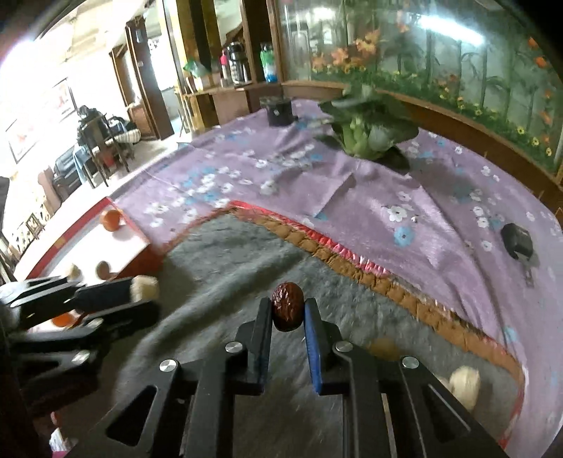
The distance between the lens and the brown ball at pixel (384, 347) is 135 mm.
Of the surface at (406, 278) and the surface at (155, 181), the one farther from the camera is the surface at (155, 181).
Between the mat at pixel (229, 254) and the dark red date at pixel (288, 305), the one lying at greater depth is the mat.
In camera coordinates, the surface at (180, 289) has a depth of 185 mm.
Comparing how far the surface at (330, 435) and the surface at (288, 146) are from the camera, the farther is the surface at (288, 146).
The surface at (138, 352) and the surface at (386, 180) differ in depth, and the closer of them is the surface at (138, 352).
